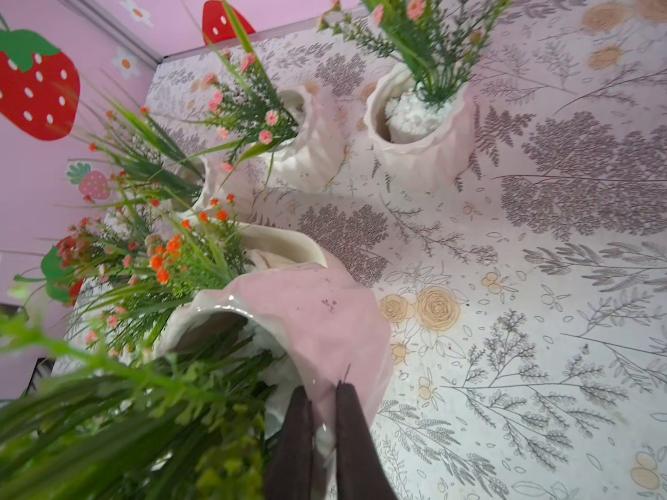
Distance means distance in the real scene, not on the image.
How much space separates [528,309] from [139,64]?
912 mm

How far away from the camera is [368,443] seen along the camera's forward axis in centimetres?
7.1

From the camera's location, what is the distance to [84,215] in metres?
0.642

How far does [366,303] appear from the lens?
0.140 meters

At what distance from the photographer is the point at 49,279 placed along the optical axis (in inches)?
24.11

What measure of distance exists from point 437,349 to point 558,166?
183mm

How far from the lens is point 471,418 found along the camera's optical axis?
0.243 meters

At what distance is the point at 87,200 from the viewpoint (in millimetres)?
641

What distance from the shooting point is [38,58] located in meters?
0.529

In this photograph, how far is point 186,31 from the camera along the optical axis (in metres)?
0.578

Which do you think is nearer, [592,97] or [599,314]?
[599,314]

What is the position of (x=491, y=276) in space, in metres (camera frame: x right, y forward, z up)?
(0.140, 0.257, -0.022)

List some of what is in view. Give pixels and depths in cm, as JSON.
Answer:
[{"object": "orange-flowered pot", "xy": [307, 319], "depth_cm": 10.1}, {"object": "floral tablecloth", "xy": [575, 259], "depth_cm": 23.3}]

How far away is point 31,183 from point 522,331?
0.870 meters

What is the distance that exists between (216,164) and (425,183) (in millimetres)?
263

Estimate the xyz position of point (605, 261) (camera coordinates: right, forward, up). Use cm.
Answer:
(20.8, 22.5, -0.8)

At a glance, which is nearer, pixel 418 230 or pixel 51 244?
pixel 418 230
